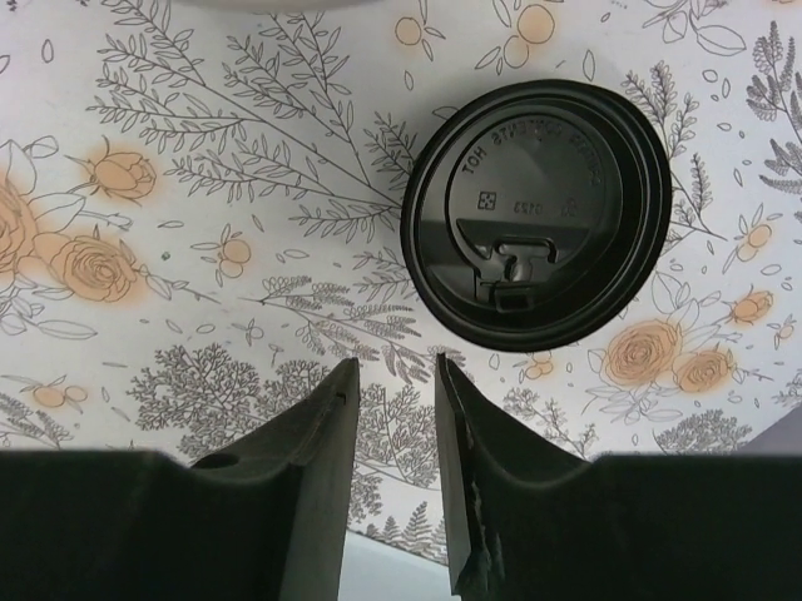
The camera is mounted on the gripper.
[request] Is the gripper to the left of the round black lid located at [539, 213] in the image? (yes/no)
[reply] yes
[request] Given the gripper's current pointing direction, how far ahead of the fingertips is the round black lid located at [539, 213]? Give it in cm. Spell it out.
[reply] six centimetres
